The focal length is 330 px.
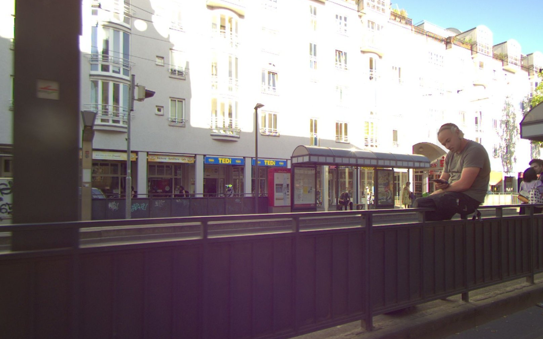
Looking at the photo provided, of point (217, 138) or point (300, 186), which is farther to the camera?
point (217, 138)

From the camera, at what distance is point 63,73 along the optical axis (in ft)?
5.87

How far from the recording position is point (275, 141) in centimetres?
2302

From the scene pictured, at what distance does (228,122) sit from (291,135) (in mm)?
5202

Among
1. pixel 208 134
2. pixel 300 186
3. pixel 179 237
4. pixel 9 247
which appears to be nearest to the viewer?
pixel 9 247

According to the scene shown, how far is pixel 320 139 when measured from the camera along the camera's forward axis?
82.3 ft

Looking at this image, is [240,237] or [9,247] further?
[240,237]

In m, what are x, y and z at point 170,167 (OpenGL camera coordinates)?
(-6.75, 0.10, -22.18)

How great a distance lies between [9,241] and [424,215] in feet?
30.5

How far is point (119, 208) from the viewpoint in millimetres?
11119

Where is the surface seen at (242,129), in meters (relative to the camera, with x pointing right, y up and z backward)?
(-1.90, 2.49, -21.70)

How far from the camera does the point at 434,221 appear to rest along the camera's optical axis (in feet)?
10.3

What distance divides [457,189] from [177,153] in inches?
703

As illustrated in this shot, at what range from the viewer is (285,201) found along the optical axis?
555 inches

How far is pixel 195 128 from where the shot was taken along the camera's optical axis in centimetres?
2007

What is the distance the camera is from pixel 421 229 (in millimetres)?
3130

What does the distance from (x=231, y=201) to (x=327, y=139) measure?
545 inches

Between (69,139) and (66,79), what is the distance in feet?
1.03

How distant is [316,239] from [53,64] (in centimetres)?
838

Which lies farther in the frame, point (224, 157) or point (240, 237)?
point (224, 157)

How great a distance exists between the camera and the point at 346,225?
12.8 m

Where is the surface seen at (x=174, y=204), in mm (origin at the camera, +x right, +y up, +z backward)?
(-3558, -1220, -12117)

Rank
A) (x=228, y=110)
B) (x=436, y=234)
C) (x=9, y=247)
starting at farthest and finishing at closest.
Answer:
(x=228, y=110) > (x=9, y=247) > (x=436, y=234)
